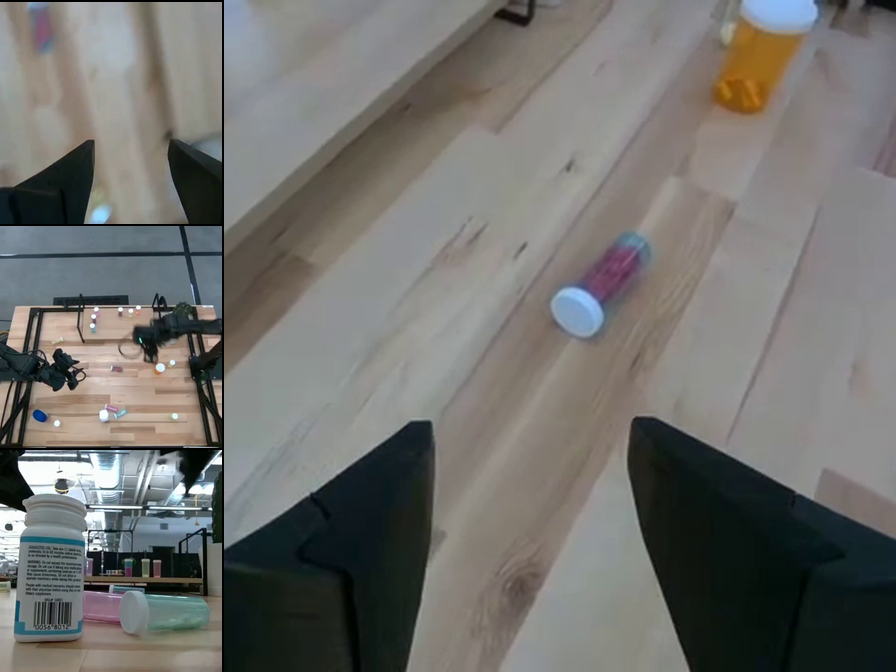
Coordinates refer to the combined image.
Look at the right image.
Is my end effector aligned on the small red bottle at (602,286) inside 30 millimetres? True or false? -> false
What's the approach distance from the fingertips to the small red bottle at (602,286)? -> The fingertips would draw even with the small red bottle at (602,286) after a forward move of 0.203 metres.
